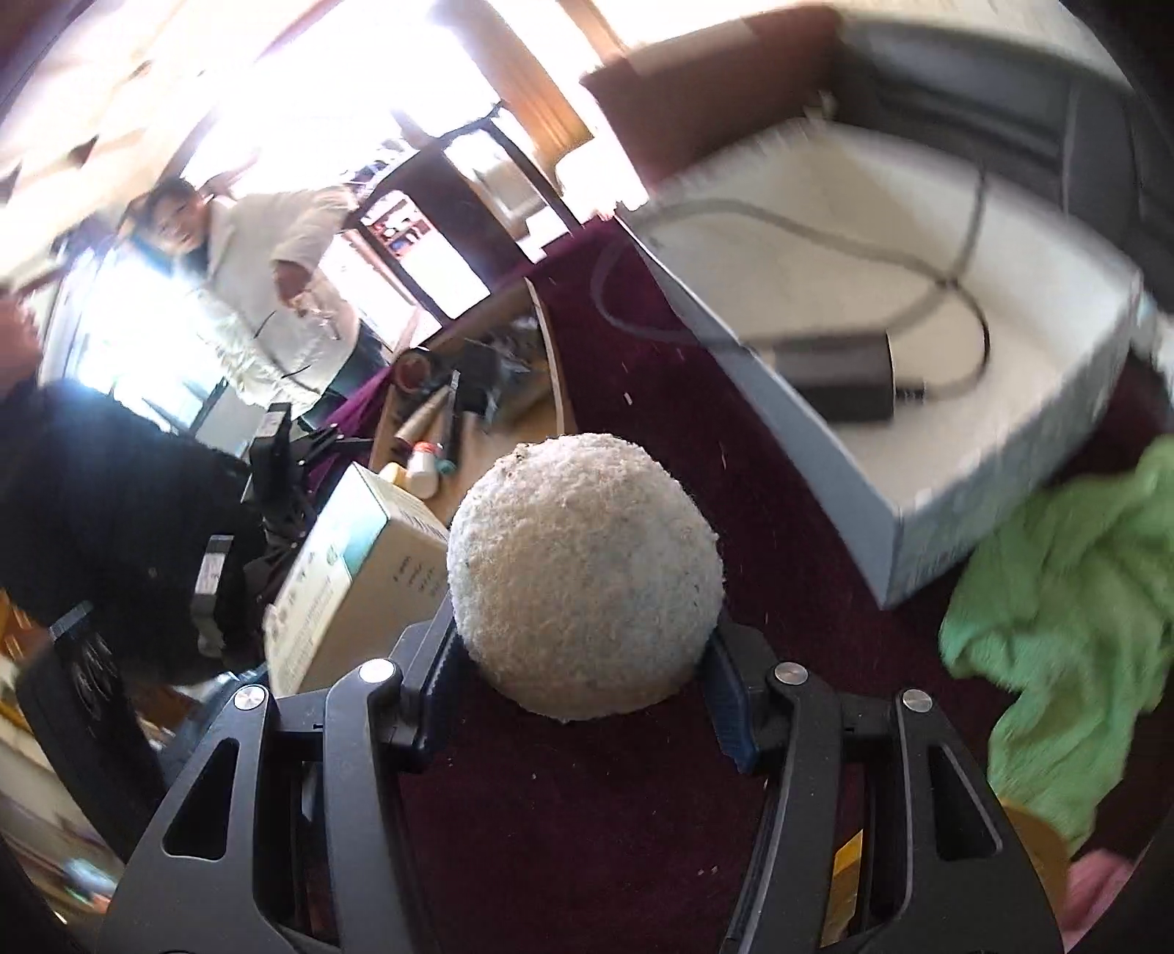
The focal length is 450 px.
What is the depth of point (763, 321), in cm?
29.8
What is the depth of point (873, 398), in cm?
19.1
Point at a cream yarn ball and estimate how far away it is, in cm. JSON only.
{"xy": [585, 568], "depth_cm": 7.9}
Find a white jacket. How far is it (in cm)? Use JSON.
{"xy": [275, 352], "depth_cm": 86.0}
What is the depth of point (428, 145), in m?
0.721
